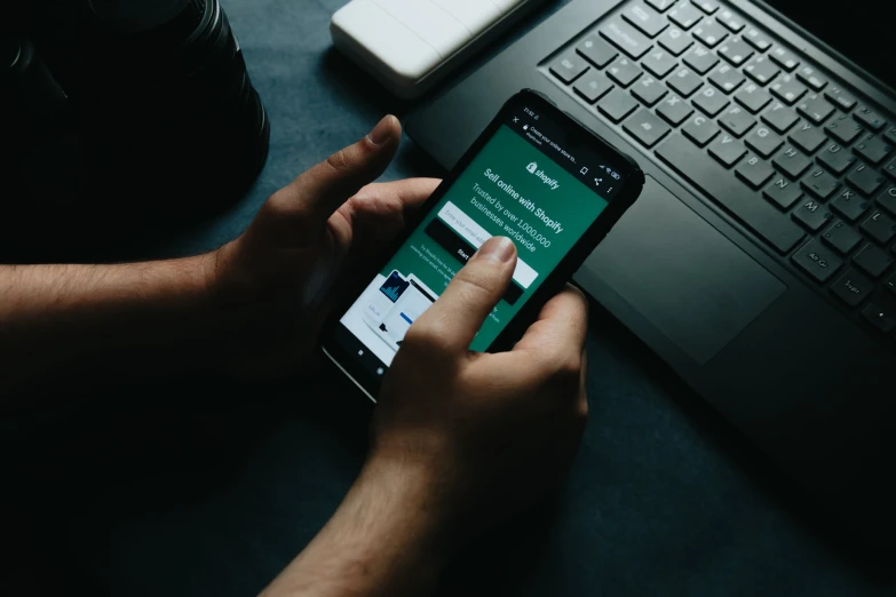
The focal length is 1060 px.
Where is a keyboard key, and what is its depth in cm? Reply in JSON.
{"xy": [730, 194], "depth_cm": 50.6}
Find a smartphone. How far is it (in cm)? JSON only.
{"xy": [480, 206], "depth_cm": 47.8}
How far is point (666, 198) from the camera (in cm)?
51.2
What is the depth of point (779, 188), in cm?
50.2
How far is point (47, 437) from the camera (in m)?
0.482
